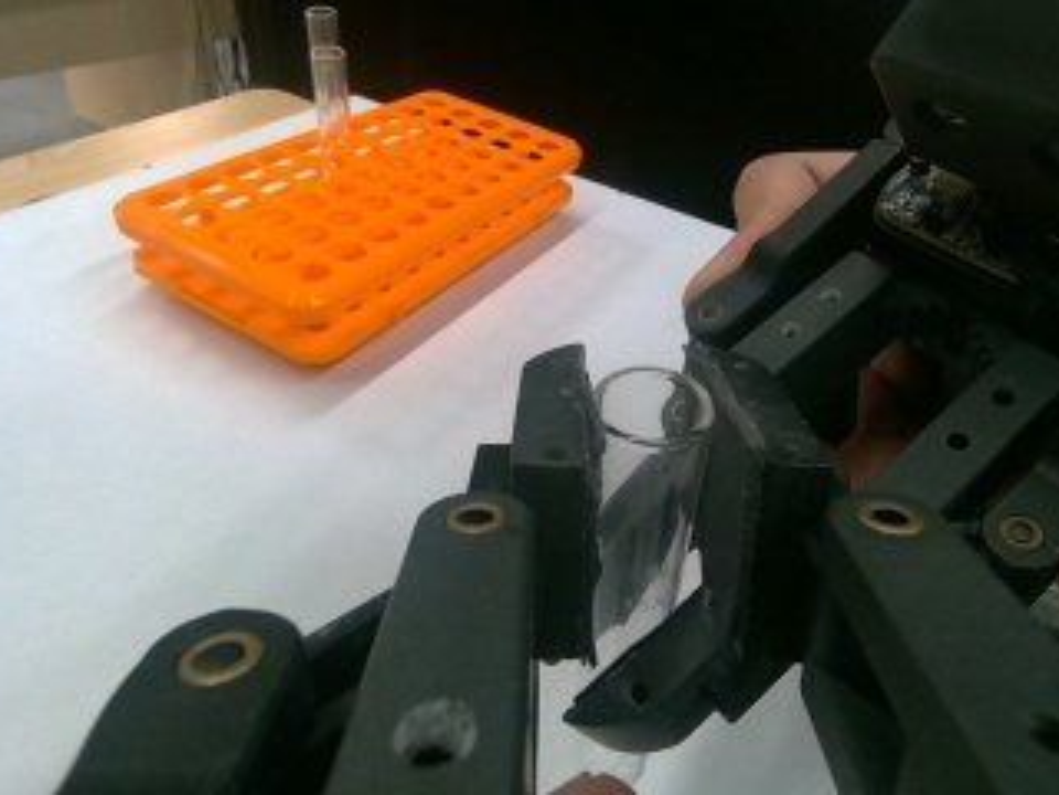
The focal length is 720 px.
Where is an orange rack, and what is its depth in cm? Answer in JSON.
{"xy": [299, 246], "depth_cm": 32.1}
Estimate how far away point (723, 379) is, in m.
0.097
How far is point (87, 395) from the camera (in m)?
0.299
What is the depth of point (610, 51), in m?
1.059
